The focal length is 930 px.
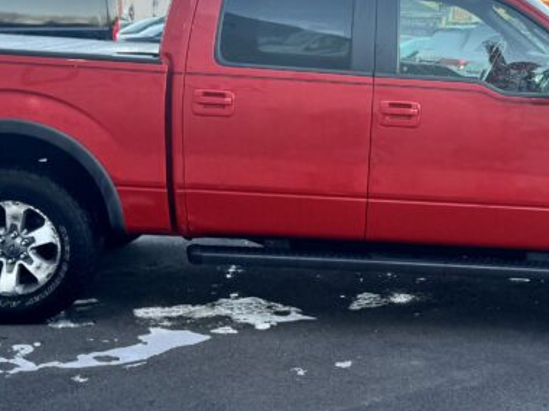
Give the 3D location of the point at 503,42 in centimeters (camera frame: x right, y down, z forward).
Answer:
(119, -85, 470)

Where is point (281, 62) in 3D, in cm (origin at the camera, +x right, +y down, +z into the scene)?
(3, -74, 479)

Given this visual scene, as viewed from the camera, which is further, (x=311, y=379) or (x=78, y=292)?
(x=78, y=292)

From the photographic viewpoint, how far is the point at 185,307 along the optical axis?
5.42m

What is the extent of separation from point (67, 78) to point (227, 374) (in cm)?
174

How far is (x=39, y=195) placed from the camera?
16.3 ft

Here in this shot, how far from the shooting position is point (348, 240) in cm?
490

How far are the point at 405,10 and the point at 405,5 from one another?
32mm

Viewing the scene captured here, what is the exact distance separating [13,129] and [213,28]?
115cm

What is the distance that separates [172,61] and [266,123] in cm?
59

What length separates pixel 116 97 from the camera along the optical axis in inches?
191

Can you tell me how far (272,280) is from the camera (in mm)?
6004

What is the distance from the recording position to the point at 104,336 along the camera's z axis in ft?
16.1

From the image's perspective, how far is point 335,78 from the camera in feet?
15.5

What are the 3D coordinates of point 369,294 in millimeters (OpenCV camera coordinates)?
(581, 545, 5689)

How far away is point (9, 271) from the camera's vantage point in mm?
5044

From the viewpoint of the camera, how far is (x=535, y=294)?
5741mm

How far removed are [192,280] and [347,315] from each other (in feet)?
3.83

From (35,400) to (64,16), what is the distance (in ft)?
27.2
